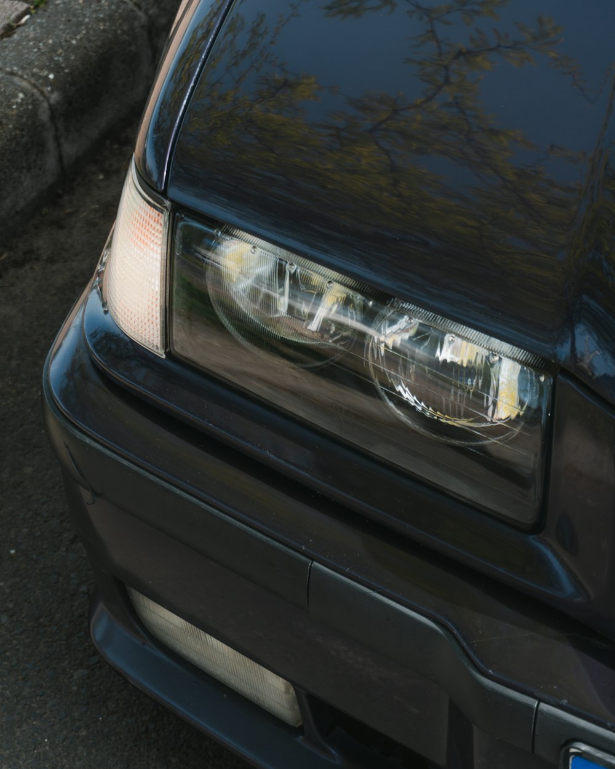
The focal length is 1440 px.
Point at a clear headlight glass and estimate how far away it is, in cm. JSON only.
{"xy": [365, 366], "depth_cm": 124.8}
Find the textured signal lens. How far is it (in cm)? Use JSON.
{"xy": [138, 267], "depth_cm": 135.5}
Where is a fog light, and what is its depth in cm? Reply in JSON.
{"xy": [218, 660], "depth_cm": 147.3}
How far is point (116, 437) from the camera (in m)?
1.347
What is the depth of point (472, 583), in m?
1.218
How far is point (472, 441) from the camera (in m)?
1.223
